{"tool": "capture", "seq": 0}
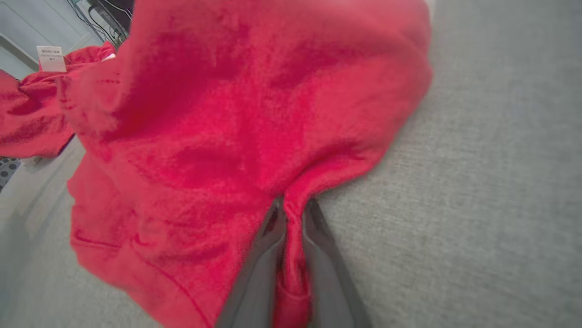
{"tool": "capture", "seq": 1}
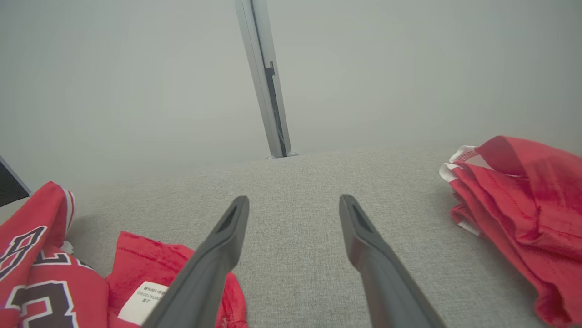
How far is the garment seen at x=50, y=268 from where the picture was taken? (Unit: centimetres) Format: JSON {"estimate_cm": 17.4}
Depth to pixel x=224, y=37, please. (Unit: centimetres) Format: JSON {"estimate_cm": 55.8}
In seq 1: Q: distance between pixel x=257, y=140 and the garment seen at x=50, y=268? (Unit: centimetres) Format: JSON {"estimate_cm": 57.1}
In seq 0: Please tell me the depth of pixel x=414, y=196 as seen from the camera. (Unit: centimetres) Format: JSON {"estimate_cm": 7.4}
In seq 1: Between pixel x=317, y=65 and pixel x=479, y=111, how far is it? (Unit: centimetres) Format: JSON {"estimate_cm": 47.3}
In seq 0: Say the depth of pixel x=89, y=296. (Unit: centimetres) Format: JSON {"estimate_cm": 12.2}
